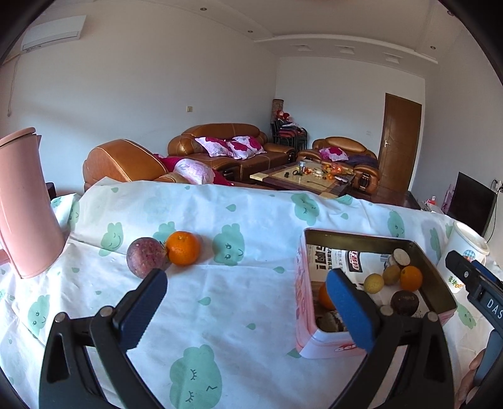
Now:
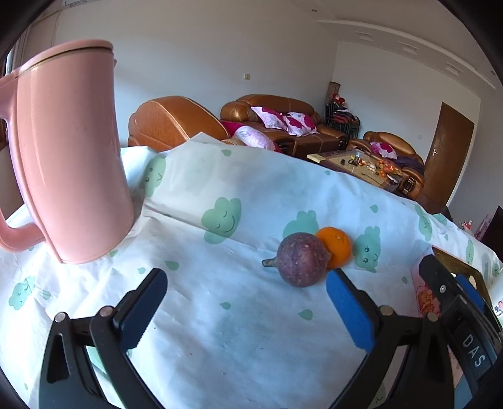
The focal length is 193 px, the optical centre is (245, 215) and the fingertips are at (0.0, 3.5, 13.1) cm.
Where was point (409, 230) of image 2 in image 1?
[281, 219]
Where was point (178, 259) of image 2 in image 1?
[79, 266]
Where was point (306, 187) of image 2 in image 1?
[168, 204]
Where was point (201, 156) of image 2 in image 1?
[100, 195]
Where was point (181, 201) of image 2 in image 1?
[89, 230]
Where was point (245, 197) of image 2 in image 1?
[124, 220]
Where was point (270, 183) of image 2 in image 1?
[141, 206]
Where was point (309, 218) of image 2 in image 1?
[169, 228]
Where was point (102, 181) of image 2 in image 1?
[38, 220]
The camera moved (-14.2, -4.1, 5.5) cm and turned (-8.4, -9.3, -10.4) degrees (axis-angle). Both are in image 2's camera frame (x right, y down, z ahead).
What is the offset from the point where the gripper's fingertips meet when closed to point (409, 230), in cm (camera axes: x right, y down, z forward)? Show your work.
Same point in image 1: (281, 219)
Lens distortion: too large to triangulate
Estimated depth ≈ 20.2 cm
Right of the camera ≈ 23.5 cm
Down from the camera ≈ 2.1 cm
From the fingertips = (right, down, depth) − fingertips = (23.5, 2.1, 20.2) − (0.0, 3.5, 13.1) = (23.5, -1.4, 7.1) cm
If I closed now, would that point be between the fingertips? no
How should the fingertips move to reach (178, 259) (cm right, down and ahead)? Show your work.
Same point in image 1: (79, 266)
Lens distortion: too large to triangulate
Estimated depth ≈ 17.6 cm
Right of the camera ≈ -6.6 cm
Down from the camera ≈ 4.3 cm
From the fingertips = (right, down, depth) − fingertips = (-6.6, 4.3, 17.6) − (0.0, 3.5, 13.1) = (-6.6, 0.8, 4.5) cm
If I closed now, would that point be between the fingertips? no
